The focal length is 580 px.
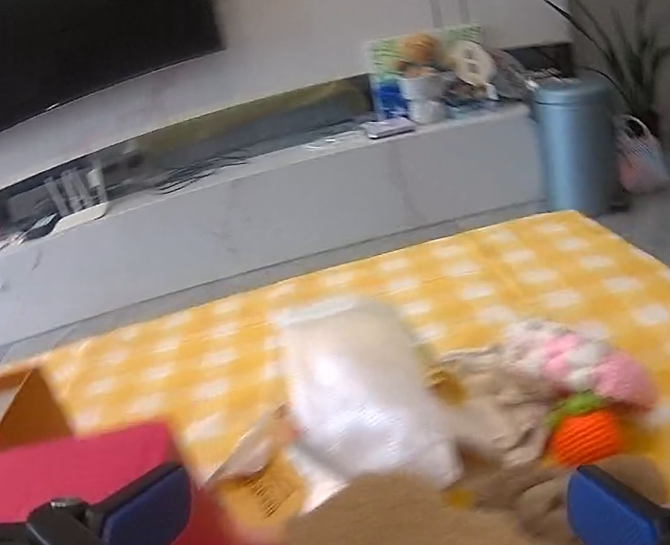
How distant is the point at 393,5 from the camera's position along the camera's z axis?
1.776m

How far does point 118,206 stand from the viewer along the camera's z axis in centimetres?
177.8

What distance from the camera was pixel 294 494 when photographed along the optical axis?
0.296 meters

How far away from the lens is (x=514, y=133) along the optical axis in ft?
5.629

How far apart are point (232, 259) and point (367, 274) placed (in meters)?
1.225

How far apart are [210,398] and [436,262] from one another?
0.271 m

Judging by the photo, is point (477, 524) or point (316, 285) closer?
point (477, 524)

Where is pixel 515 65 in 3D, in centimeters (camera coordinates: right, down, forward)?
(59.5, -71.0, 184.6)

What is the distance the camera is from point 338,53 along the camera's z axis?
1824 millimetres

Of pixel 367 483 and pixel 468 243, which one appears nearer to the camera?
pixel 367 483

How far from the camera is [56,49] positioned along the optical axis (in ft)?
5.312

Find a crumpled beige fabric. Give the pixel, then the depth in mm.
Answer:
[501, 420], 354 mm

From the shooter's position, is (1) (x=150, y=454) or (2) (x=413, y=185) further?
(2) (x=413, y=185)

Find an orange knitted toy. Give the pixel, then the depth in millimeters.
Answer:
[583,436], 283 millimeters

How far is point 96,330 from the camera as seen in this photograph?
171.5 cm

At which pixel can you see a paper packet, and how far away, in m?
(265, 491), 0.305 m

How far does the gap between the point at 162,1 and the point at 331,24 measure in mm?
540

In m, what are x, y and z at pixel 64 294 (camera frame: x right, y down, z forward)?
(-0.883, 0.056, 1.775)

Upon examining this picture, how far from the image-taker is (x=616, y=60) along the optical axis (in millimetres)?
1709

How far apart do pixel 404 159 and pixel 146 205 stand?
0.781 metres
